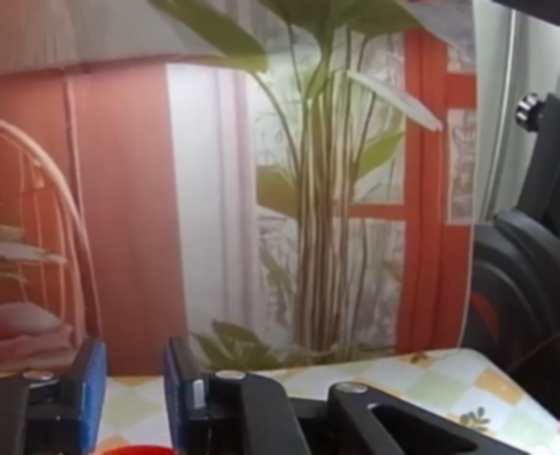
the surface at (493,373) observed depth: 22.9 inches
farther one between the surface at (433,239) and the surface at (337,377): the surface at (433,239)
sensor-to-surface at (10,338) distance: 25.5 inches
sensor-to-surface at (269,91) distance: 24.2 inches
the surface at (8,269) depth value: 24.2 inches
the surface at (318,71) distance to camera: 24.4 inches
